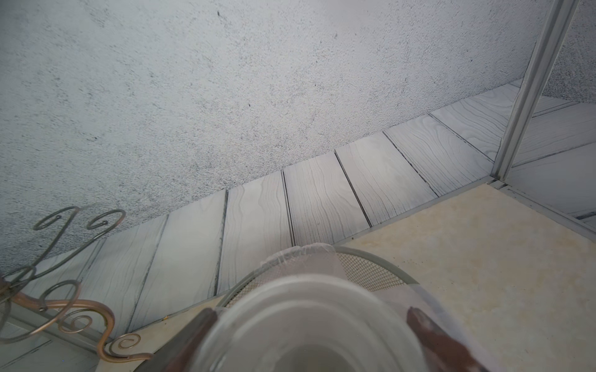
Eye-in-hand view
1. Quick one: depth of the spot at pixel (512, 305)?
38.0 cm.
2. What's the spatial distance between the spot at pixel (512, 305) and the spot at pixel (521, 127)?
41.0 cm.
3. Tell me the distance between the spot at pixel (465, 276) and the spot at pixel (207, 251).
56.0 cm.
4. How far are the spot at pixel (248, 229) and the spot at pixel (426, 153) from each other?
47.2 cm.
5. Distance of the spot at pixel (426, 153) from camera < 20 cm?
No.
